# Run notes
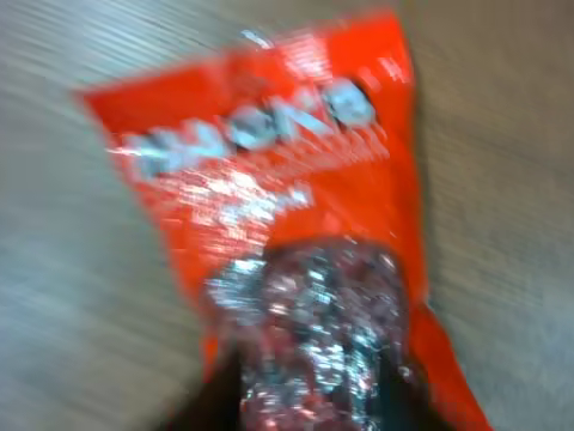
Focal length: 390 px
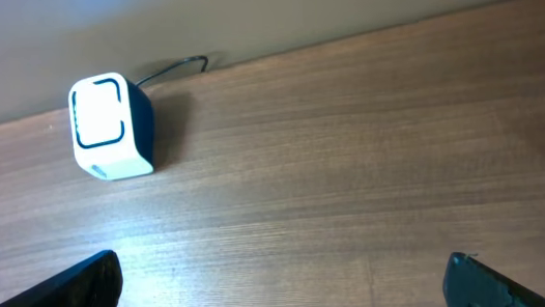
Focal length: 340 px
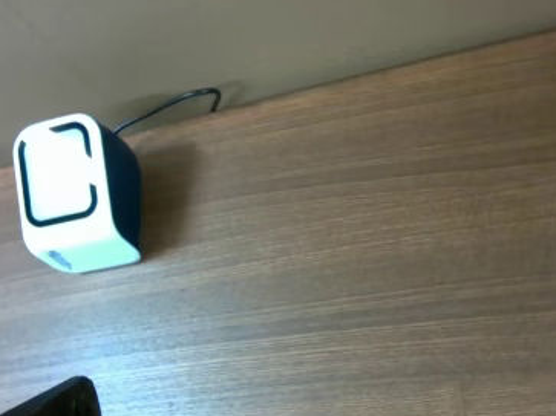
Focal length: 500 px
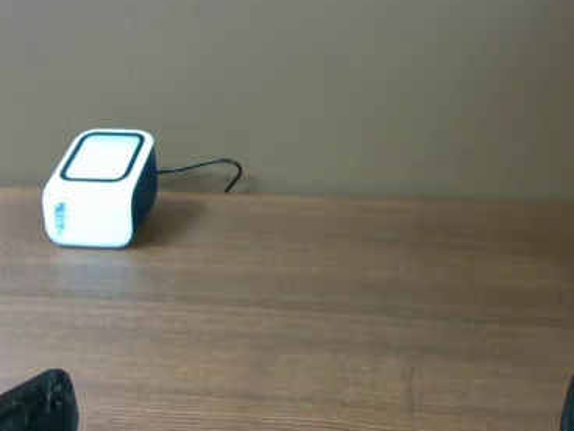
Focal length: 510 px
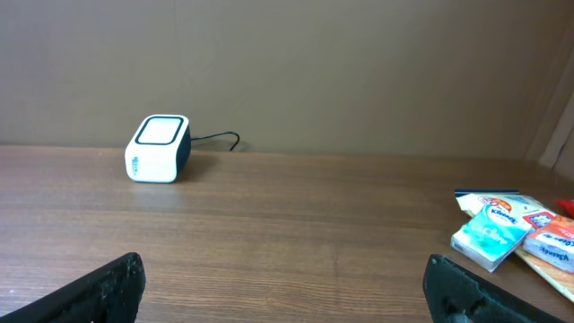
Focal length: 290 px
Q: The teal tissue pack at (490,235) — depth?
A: 34.8 centimeters, roughly.
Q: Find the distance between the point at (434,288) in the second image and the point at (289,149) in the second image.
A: About 21.6 centimeters.
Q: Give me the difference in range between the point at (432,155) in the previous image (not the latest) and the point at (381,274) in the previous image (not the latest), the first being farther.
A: By about 13.9 centimeters.
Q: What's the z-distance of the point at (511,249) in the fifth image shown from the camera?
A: I'd say 33.5 centimeters.
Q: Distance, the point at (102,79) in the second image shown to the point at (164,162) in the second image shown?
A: That's roughly 13.1 centimeters.
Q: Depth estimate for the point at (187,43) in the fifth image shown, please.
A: Roughly 55.9 centimeters from the viewpoint.
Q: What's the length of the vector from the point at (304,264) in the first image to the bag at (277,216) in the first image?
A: I'd say 1.8 centimeters.
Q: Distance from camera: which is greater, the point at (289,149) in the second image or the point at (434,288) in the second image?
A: My answer is the point at (289,149) in the second image.
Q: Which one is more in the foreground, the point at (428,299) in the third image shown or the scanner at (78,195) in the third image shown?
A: The point at (428,299) in the third image shown, by the look of it.
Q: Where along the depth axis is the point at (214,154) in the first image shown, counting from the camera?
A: About 12.7 centimeters from the camera.
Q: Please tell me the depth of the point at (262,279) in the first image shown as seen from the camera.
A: The camera is 11.8 centimeters from the point at (262,279) in the first image shown.
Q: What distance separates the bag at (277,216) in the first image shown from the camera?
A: Around 12.2 centimeters.
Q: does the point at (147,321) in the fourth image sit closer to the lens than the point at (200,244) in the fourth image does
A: yes
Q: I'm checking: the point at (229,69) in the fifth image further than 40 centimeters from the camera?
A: yes
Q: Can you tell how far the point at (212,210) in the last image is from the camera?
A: 43.9 centimeters or so.
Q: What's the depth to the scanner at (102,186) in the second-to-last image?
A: I'd estimate 50.6 centimeters.
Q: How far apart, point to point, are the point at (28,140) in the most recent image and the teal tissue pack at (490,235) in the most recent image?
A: I'd say 89.6 centimeters.
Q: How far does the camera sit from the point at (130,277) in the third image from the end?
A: 47.6 centimeters.
